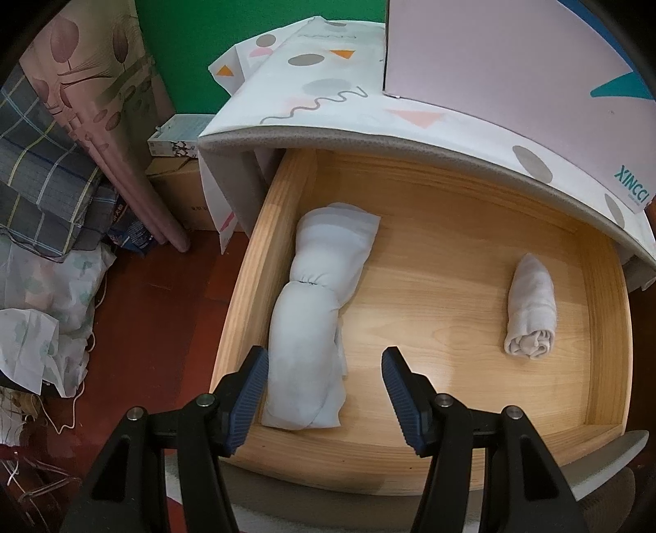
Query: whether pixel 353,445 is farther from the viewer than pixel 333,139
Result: Yep
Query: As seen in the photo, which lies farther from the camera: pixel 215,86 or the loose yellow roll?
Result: Loose yellow roll not visible
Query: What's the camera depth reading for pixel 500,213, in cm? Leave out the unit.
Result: 24.7
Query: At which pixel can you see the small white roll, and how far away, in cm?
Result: 531,312, 15.9 centimeters
